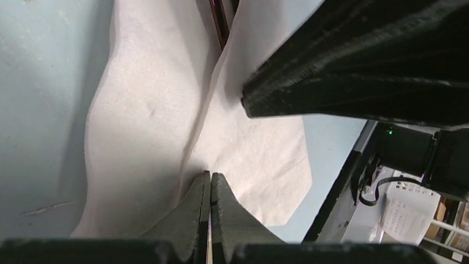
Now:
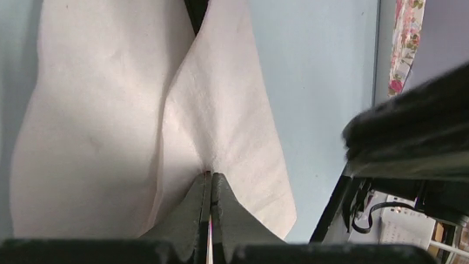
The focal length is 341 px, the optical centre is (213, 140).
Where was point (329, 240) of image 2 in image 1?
[335, 215]
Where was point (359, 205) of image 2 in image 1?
[367, 179]
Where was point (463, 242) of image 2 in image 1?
[464, 222]
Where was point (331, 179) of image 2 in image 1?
[342, 153]
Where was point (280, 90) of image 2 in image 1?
hidden
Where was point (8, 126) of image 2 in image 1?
[87, 89]
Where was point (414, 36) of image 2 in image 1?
hidden
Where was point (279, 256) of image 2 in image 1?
on the gripper
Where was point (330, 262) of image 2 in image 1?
on the gripper
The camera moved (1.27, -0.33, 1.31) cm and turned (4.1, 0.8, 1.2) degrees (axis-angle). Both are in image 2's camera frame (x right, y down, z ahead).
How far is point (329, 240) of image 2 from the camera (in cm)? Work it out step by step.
Same point in image 1: (335, 215)
Lens distortion: small
Corrected for the turn = (335, 215) rotated by (-4.1, -0.8, -1.2) degrees = (334, 238)
Disparity in x = 334 - 329 = 5 px, too small to triangulate
Depth by eye ~ 39.4 cm
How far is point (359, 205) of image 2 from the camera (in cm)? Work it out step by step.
Same point in image 1: (367, 179)
Lens distortion: small
Corrected for the turn = (367, 179) rotated by (-4.1, -0.8, -1.2) degrees = (364, 200)
Disparity in x = 364 - 359 = 5 px, too small to triangulate
Depth by eye ~ 44.6 cm
